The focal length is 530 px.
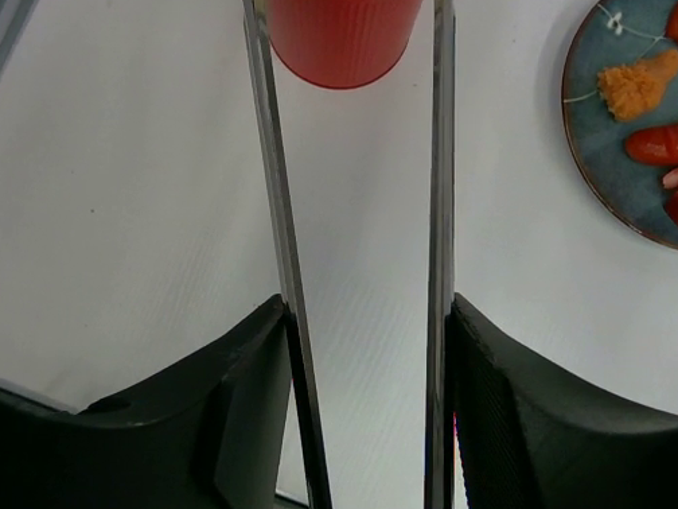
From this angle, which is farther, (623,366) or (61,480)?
(623,366)

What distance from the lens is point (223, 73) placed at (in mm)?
374

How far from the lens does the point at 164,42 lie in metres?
0.374

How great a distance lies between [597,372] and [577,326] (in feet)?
0.119

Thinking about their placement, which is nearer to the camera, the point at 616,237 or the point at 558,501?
the point at 558,501

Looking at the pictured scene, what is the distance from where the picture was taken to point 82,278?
368mm

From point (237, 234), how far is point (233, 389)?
29.1 cm

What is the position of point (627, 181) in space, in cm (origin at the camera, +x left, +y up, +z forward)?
(-20.6, 5.2, 36.3)

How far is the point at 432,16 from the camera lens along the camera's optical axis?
37.9 centimetres

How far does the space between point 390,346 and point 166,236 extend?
0.573 feet

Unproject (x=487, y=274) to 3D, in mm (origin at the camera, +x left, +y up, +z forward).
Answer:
(-107, -14, 374)

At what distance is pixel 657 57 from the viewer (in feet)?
1.169

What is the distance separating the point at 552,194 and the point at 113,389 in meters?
0.339

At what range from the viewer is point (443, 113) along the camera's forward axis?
37.4 cm

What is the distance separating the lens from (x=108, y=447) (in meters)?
0.049

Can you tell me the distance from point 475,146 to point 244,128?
0.548 feet

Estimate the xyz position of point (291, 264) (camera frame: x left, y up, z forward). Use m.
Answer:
(0.033, -0.007, 0.371)

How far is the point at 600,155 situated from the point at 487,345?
1.033 ft

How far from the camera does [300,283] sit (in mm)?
370

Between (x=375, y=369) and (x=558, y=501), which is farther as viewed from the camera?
(x=375, y=369)

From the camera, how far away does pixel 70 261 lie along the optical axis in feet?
1.208
